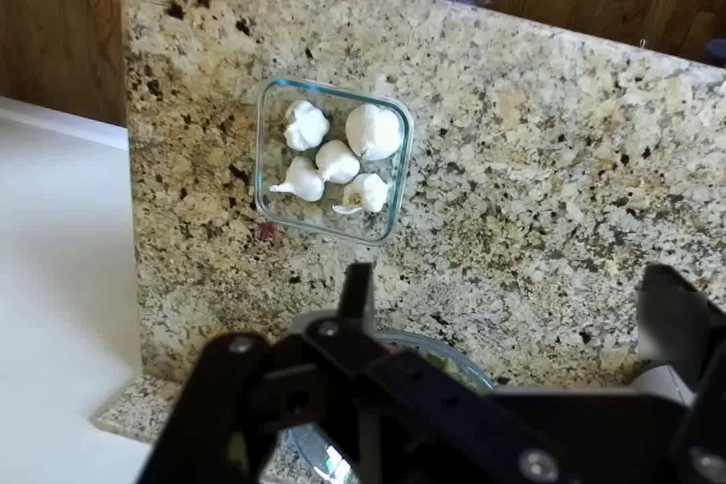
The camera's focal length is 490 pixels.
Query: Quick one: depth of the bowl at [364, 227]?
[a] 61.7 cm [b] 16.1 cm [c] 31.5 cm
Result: a
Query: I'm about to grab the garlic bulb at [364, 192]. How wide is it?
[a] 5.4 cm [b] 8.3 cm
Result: a
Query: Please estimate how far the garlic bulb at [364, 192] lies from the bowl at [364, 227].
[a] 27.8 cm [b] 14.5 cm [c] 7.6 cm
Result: c
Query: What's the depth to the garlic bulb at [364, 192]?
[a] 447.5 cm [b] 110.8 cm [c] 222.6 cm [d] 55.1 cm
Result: d
